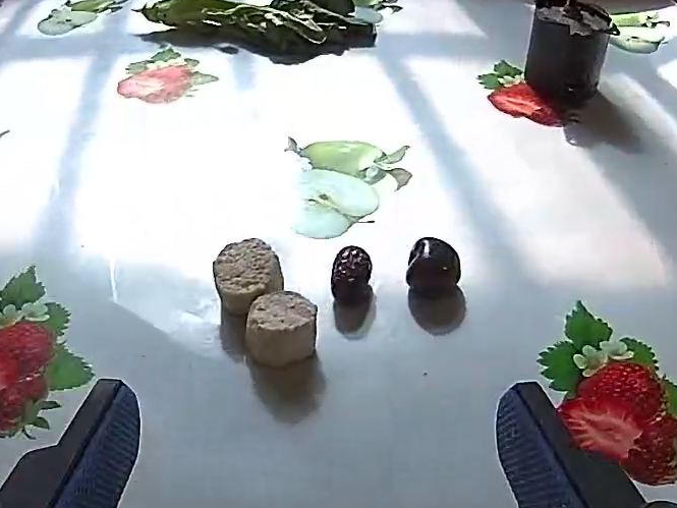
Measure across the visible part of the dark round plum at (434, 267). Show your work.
Physical span ≈ 2.7 cm
Opposite edges: (429, 299), (440, 239)
Span in pixels = √((440 - 429)² + (299 - 239)²) = 61 px
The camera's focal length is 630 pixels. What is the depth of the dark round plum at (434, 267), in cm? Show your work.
Depth = focal length × physical span / span in pixels = 630 × 2.7 / 61 = 27.9 cm
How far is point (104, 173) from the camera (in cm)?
34.9
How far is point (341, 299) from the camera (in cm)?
27.2
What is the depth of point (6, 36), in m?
0.524
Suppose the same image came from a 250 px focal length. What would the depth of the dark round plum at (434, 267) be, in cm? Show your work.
Depth = focal length × physical span / span in pixels = 250 × 2.7 / 61 = 11.1 cm
